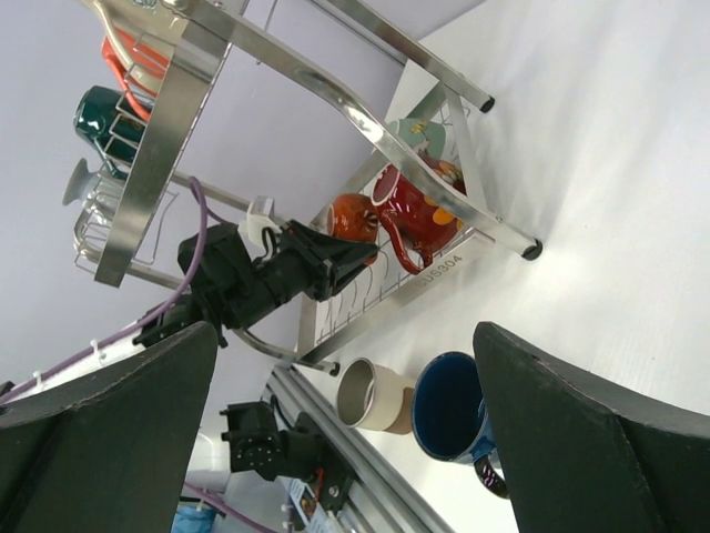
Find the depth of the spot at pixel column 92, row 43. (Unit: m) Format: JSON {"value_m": 0.707}
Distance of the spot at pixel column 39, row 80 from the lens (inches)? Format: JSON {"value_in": 26.8}
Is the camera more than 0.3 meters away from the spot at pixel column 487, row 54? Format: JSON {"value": true}
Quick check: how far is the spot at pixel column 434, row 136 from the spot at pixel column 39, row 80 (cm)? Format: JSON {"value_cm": 62.8}
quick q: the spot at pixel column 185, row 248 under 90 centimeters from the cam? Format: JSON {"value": true}
